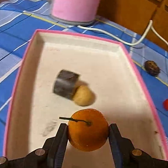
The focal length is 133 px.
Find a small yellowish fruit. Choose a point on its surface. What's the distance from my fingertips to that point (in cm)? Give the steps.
Where the fingertips would meet: pixel (87, 126), depth: about 13.1 cm
Small yellowish fruit: pixel (82, 95), depth: about 16.7 cm
Forward = object depth - fingertip depth = 16.7 - 13.1 = 3.6 cm
Right of the fingertips: about -0.6 cm
Down from the fingertips: about -3.1 cm
Total distance = sqrt(forward^2 + right^2 + down^2) = sqrt(3.6^2 + (-0.6)^2 + (-3.1)^2) = 4.8 cm
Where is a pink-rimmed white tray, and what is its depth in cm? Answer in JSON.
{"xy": [117, 78], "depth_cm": 24.2}
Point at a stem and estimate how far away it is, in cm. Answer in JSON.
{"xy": [79, 120], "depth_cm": 10.7}
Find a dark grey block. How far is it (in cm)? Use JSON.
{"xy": [65, 84], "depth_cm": 16.1}
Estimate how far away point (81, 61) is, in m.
0.244
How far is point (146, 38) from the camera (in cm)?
46.1
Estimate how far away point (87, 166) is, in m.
0.134
